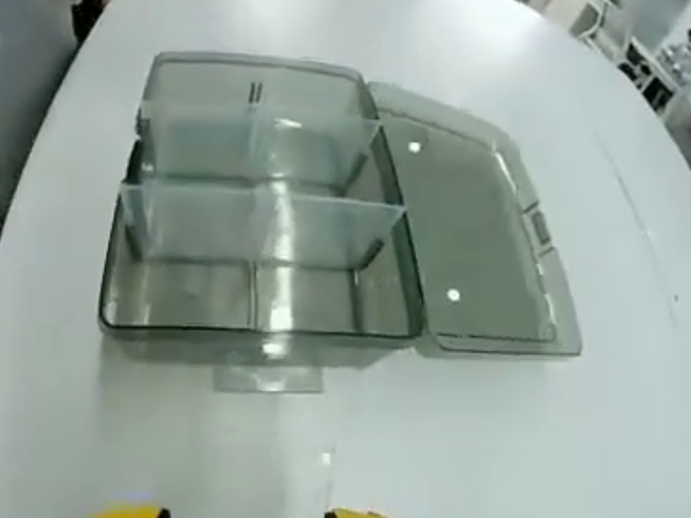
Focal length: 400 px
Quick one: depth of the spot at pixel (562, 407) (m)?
The spot at pixel (562, 407) sits about 0.211m away.
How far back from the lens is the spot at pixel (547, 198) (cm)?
It's 30.6cm away.
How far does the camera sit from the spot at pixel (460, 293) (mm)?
It's 189mm away.
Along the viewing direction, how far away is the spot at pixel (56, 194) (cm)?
Approximately 17.3cm.
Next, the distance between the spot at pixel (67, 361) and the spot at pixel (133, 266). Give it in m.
Roughly 0.053m.
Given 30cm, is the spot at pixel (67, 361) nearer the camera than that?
Yes
